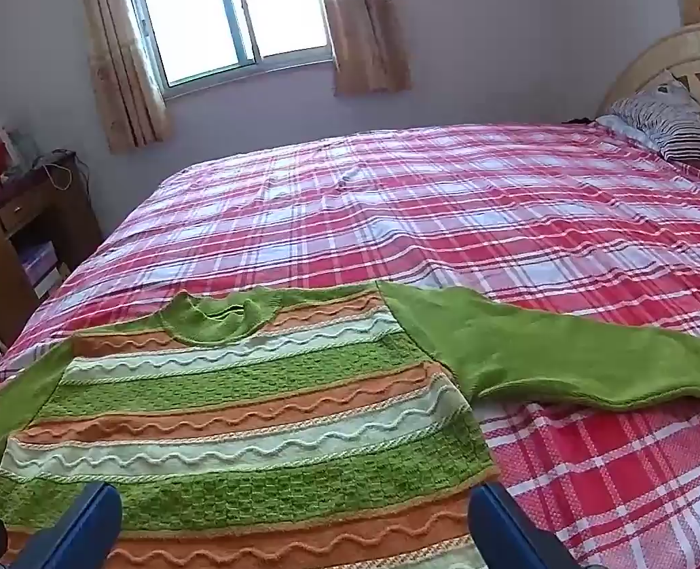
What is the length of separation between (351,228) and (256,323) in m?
0.256

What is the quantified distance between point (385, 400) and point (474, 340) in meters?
0.100

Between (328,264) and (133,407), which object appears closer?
(133,407)

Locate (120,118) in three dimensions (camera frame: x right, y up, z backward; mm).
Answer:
(-1128, 918, -1805)

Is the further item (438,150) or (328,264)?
(438,150)

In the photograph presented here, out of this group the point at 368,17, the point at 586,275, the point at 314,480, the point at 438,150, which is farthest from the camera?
the point at 368,17

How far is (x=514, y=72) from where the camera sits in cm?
191.3

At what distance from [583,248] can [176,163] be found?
2075mm

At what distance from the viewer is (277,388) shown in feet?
1.050

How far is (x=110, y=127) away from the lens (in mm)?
1817

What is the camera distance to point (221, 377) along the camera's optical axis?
0.339m

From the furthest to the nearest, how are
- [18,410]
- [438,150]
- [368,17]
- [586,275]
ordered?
[368,17] > [438,150] > [586,275] > [18,410]

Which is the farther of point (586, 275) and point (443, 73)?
point (443, 73)

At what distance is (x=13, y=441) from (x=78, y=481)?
0.089 meters

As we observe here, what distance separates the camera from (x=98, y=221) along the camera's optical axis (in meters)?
2.103

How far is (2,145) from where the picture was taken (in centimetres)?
157.2

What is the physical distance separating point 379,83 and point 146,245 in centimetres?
157.7

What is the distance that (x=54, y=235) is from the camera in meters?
1.767

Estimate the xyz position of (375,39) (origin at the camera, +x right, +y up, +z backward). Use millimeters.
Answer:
(158, 1193, -1769)

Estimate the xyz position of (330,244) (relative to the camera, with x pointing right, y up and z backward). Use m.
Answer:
(-0.025, 0.056, -0.575)

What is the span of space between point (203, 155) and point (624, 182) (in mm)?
1945

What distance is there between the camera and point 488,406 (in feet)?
0.931

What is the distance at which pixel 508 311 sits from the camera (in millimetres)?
382
